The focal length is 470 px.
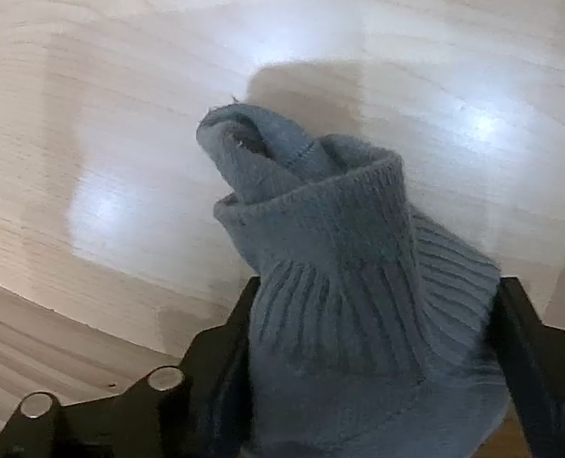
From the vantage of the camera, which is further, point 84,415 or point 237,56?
point 237,56

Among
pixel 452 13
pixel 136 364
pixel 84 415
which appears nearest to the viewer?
pixel 84 415

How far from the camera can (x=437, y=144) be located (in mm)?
123

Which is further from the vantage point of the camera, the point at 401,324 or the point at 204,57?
the point at 204,57

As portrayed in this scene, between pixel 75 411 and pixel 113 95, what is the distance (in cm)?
8.9

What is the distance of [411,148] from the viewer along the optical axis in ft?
0.409

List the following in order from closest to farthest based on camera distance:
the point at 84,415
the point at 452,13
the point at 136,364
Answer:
1. the point at 84,415
2. the point at 452,13
3. the point at 136,364

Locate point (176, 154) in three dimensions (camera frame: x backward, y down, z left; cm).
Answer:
(-13.2, -2.1, 3.1)

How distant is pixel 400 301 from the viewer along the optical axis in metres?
0.090

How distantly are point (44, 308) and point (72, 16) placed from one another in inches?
3.99

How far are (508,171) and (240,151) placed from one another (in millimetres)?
79

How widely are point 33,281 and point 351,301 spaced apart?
122 millimetres

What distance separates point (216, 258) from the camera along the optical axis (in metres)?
0.140

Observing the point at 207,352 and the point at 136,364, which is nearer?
the point at 207,352

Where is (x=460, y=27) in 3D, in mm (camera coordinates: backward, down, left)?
(-113, -56, -48)

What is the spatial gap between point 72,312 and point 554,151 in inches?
6.68

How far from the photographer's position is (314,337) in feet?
0.307

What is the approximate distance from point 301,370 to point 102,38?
0.107 meters

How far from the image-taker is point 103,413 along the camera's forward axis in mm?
80

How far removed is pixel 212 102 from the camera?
127mm

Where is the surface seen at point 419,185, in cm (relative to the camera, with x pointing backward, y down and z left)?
(-12.7, -1.2, -3.9)

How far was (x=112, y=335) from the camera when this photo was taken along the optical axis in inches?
6.11

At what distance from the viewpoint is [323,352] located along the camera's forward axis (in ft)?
0.306
